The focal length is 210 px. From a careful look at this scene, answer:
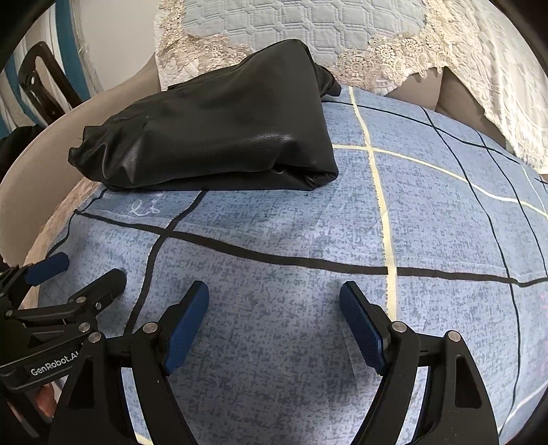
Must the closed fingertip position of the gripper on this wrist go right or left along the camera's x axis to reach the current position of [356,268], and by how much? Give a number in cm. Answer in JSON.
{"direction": "right", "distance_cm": 5.3}

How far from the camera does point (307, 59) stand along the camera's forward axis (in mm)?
164

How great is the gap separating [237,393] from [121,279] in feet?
0.36

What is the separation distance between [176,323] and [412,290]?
0.453ft

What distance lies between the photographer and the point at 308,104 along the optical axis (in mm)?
156

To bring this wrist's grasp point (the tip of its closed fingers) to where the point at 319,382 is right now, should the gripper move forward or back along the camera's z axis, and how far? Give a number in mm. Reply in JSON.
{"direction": "back", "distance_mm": 42}

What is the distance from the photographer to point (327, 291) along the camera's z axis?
119mm

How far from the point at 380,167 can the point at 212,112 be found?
0.18 m

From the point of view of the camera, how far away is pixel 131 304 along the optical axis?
118 millimetres

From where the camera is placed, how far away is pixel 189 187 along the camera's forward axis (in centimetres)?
18.2

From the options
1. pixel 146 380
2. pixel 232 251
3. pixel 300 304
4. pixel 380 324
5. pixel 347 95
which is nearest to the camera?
pixel 146 380

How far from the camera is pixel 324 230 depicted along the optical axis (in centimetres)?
14.7

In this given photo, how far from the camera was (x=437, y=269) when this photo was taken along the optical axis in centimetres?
12.0

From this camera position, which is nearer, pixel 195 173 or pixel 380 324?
pixel 380 324

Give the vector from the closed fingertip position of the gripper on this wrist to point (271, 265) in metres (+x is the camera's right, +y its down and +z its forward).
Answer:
(-0.002, -0.014, 0.003)

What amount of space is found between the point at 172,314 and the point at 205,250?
65 mm

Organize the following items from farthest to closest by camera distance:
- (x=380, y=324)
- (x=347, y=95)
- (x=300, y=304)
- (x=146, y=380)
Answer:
(x=347, y=95)
(x=300, y=304)
(x=380, y=324)
(x=146, y=380)

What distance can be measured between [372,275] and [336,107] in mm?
284

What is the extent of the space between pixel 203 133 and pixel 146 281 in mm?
124

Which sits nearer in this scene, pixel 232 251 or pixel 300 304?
pixel 300 304

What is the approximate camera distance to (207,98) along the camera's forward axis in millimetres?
180

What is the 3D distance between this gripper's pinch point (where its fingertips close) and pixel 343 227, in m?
0.07

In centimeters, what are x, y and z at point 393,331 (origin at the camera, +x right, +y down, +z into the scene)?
(4.8, 4.1, 6.6)

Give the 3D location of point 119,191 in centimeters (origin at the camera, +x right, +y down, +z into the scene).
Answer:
(-17.8, -4.4, 19.5)

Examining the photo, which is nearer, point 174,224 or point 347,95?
point 174,224

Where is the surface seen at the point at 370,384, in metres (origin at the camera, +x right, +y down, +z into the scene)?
(0.053, 0.085, 0.082)

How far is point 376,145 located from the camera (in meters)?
0.22
